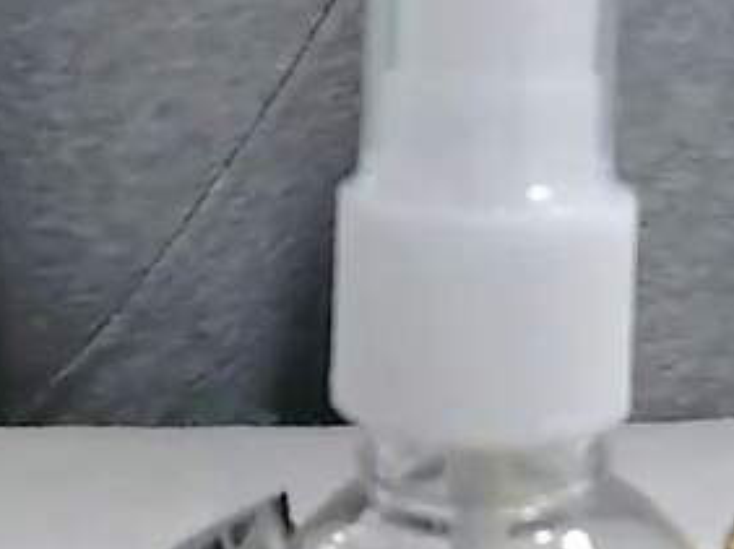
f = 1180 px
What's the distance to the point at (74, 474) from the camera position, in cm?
25.5 centimetres

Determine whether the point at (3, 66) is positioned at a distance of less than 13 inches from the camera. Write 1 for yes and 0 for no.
1

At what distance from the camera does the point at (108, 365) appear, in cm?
28.5 centimetres

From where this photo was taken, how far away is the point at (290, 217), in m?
0.264 metres

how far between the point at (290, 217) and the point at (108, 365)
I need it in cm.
6.0 centimetres

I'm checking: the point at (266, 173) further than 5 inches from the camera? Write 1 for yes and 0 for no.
1

